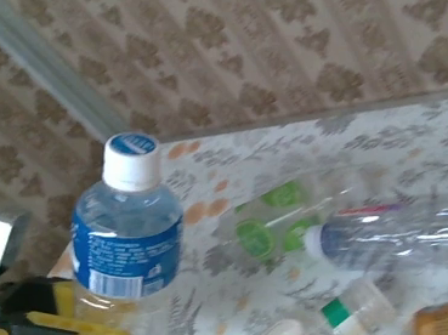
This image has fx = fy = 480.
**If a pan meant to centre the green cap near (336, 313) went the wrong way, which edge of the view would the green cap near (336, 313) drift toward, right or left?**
Right

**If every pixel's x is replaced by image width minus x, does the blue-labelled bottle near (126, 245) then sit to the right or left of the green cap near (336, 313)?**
Right

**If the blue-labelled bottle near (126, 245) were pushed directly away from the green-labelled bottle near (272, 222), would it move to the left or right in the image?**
Left

